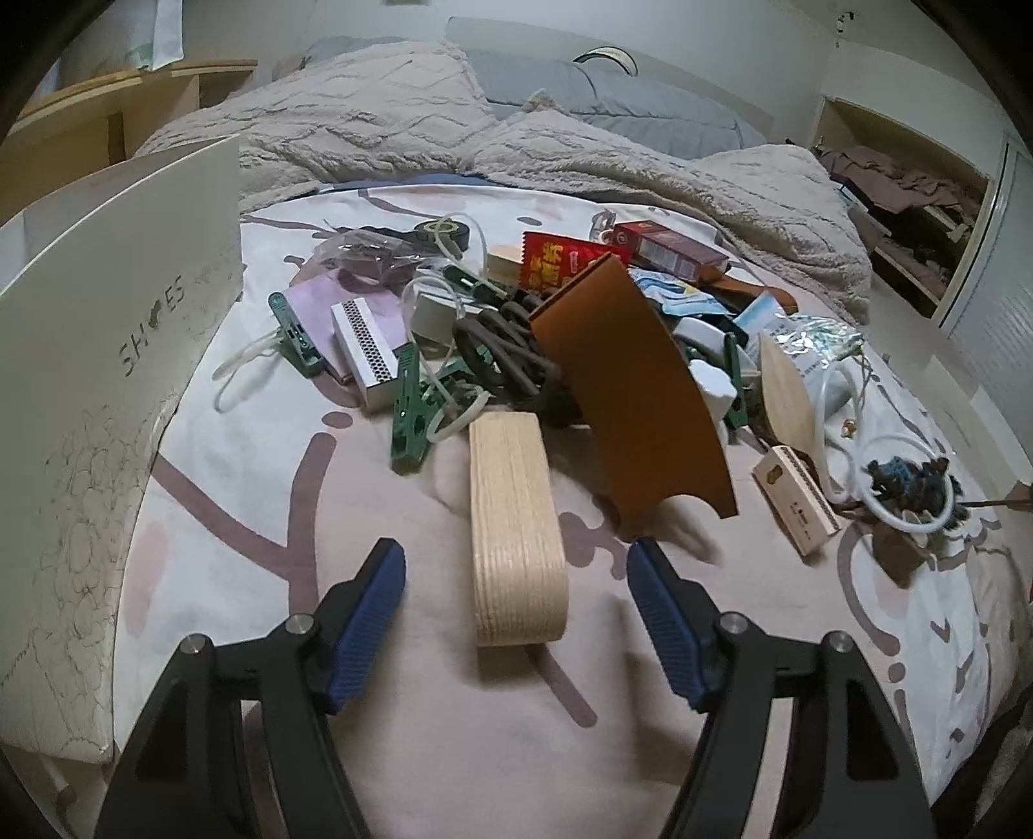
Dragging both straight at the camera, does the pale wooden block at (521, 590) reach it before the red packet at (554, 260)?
yes
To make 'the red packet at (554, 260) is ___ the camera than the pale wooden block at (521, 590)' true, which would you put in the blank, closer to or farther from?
farther from
